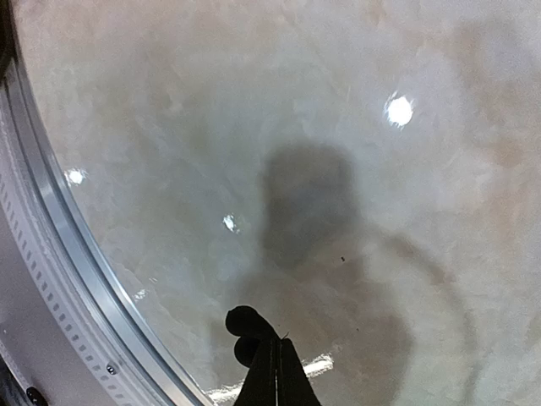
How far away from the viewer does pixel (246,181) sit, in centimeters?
Depth: 12.8 cm.
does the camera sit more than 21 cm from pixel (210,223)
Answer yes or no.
No
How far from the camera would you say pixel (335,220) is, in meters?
About 0.120 m.
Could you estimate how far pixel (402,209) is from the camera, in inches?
Around 4.4 in.
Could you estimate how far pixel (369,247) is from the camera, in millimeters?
117 mm from the camera.
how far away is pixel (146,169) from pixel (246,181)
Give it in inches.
About 2.3 in, straight-line.
